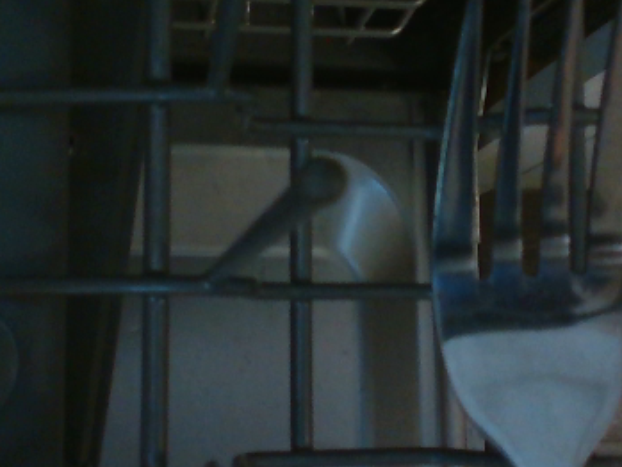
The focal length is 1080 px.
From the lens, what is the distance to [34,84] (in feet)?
0.622

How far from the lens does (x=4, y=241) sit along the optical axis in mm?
185

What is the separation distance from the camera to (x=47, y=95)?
0.182m

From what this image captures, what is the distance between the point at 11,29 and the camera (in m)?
0.190

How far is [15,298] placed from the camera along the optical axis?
0.181 metres

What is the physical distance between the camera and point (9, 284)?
7.00 inches
